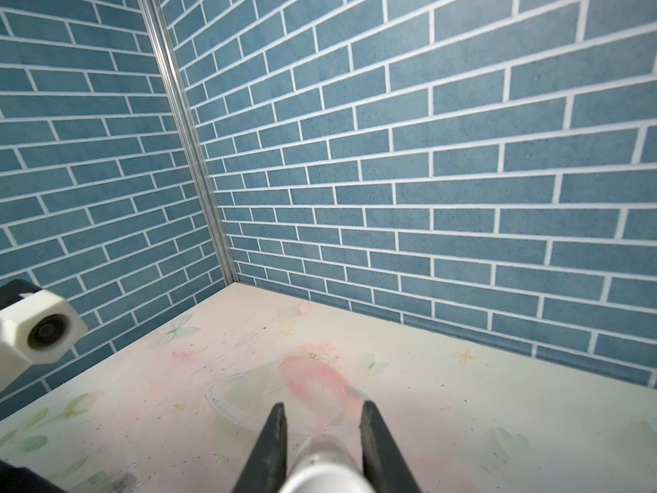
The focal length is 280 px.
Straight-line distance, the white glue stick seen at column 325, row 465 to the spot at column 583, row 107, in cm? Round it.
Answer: It comes to 43 centimetres.
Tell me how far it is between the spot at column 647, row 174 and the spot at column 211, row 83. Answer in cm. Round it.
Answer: Approximately 77 centimetres.
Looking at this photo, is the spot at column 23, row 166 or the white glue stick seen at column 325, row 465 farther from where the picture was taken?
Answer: It would be the spot at column 23, row 166.
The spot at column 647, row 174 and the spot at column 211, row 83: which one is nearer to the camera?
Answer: The spot at column 647, row 174 is closer.
